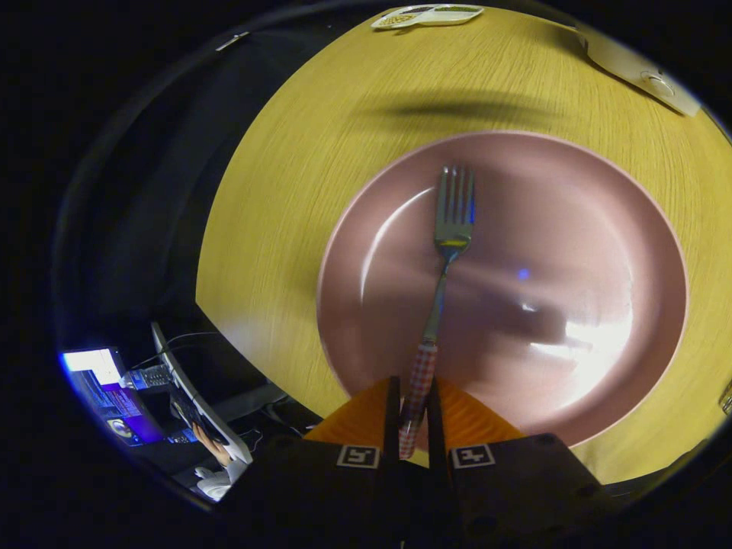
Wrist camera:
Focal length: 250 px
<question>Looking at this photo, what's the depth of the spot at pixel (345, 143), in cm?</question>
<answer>18.6 cm.</answer>
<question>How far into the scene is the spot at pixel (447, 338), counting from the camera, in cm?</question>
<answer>13.4 cm.</answer>
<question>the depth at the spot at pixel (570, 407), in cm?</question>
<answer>8.9 cm.</answer>
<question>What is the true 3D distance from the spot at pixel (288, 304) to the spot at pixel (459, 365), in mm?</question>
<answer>146 mm.</answer>
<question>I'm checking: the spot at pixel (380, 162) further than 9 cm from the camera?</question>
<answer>Yes.</answer>
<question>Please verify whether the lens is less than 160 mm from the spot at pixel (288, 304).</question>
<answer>No.</answer>
